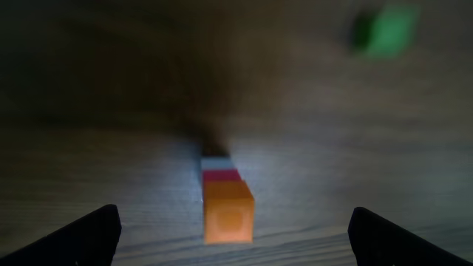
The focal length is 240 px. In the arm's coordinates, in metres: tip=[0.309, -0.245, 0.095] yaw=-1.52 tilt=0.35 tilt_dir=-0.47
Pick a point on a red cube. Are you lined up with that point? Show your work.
Red cube: at (221, 176)
Spot straight below the gripper: (213, 159)
Offset right in the picture: about 0.004 m
Offset up in the picture: about -0.005 m
Picture right, in the arm's axes = (cos(yaw), sin(yaw)) = (cos(-1.52), sin(-1.52)) = (0.051, -0.999)
Picture up, in the arm's axes = (-sin(yaw), cos(yaw)) = (0.999, 0.051)
Move = offset right * picture right + offset up * picture up = 0.004 * (0.051, -0.999) + (-0.005) * (0.999, 0.051) = (-0.005, -0.004) m
New position = tip + move = (0.309, -0.245) + (-0.005, -0.004) = (0.304, -0.249) m
Length of the move = sqrt((-0.005)^2 + (-0.004)^2) = 0.006 m
Lined up (within 0.02 m)? 0.006 < 0.02, so yes
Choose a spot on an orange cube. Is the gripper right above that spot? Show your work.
Orange cube: at (227, 213)
Spot straight below the gripper: (213, 159)
Offset right in the picture: about 0.002 m
Offset up in the picture: about -0.013 m
Picture right, in the arm's axes = (cos(yaw), sin(yaw)) = (cos(-1.52), sin(-1.52)) = (0.051, -0.999)
Picture up, in the arm's axes = (-sin(yaw), cos(yaw)) = (0.999, 0.051)
Move = offset right * picture right + offset up * picture up = 0.002 * (0.051, -0.999) + (-0.013) * (0.999, 0.051) = (-0.013, -0.003) m
New position = tip + move = (0.309, -0.245) + (-0.013, -0.003) = (0.296, -0.248) m
Length of the move = sqrt((-0.013)^2 + (-0.003)^2) = 0.013 m
Lined up (within 0.02 m)? 0.013 < 0.02, so yes
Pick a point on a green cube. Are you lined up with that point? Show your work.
Green cube: at (384, 29)
Spot straight below the gripper: (213, 159)
Offset right in the picture: about 0.127 m
Offset up in the picture: about 0.103 m
Picture right, in the arm's axes = (cos(yaw), sin(yaw)) = (cos(-1.52), sin(-1.52)) = (0.051, -0.999)
Picture up, in the arm's axes = (-sin(yaw), cos(yaw)) = (0.999, 0.051)
Move = offset right * picture right + offset up * picture up = 0.127 * (0.051, -0.999) + 0.103 * (0.999, 0.051) = (0.109, -0.122) m
New position = tip + move = (0.309, -0.245) + (0.109, -0.122) = (0.418, -0.367) m
Length of the move = sqrt(0.109^2 + (-0.122)^2) = 0.164 m
Lined up (within 0.02 m)? 0.164 >= 0.02, so no
